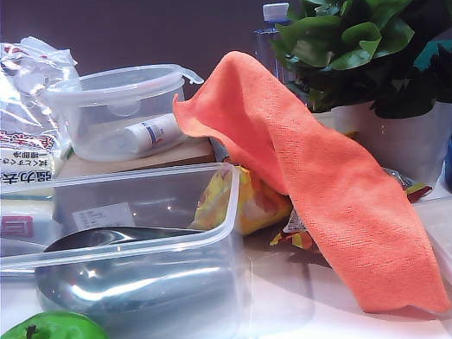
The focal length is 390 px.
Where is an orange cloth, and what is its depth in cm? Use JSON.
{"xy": [361, 221], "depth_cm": 31.3}
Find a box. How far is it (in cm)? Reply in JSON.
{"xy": [162, 295], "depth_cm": 28.4}
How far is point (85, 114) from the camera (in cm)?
42.8
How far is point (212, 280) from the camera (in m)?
0.28
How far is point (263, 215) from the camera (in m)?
0.40
